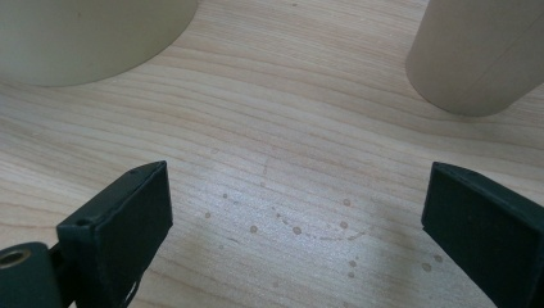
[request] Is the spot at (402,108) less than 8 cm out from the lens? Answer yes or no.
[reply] No
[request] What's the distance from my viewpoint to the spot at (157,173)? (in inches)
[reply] 3.1 in
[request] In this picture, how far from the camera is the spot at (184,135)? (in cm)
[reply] 13.2 cm
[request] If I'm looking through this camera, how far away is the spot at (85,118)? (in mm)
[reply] 138 mm
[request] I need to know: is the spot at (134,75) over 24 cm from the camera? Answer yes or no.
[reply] No
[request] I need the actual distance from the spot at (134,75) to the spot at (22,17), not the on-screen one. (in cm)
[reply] 4.8 cm
